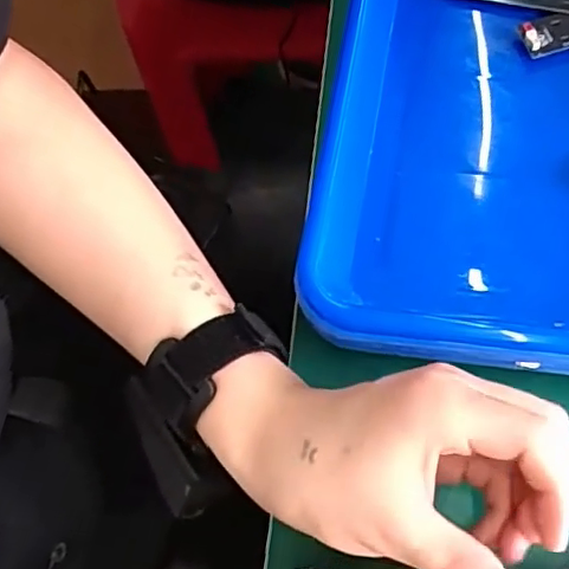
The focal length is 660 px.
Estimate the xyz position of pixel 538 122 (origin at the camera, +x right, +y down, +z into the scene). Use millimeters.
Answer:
(133, -85, 325)

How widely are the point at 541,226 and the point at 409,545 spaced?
16.3 centimetres

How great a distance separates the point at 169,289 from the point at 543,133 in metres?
0.200

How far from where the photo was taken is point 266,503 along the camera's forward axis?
0.268 m

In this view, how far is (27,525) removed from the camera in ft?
1.128

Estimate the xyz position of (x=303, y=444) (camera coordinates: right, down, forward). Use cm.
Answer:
(0.9, 6.0, 25.7)

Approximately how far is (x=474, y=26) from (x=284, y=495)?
0.267 metres

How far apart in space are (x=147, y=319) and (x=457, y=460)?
0.145 meters

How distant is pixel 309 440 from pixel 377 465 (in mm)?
30

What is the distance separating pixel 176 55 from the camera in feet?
2.415

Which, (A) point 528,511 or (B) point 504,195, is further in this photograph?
(B) point 504,195

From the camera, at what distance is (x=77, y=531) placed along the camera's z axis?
0.364 m

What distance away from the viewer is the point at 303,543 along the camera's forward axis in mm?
277

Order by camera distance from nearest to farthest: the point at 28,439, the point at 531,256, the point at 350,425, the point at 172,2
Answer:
the point at 350,425 → the point at 531,256 → the point at 28,439 → the point at 172,2

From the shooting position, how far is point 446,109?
1.131 ft

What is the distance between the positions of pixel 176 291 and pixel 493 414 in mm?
145

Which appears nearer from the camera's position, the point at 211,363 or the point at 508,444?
the point at 508,444

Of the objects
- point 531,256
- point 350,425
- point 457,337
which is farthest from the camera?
point 531,256

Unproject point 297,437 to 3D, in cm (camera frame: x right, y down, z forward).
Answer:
(0.7, 5.8, 25.9)

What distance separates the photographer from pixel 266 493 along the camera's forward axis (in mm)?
267

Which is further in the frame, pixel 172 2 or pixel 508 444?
pixel 172 2

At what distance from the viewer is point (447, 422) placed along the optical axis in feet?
0.754

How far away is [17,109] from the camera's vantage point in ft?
1.037
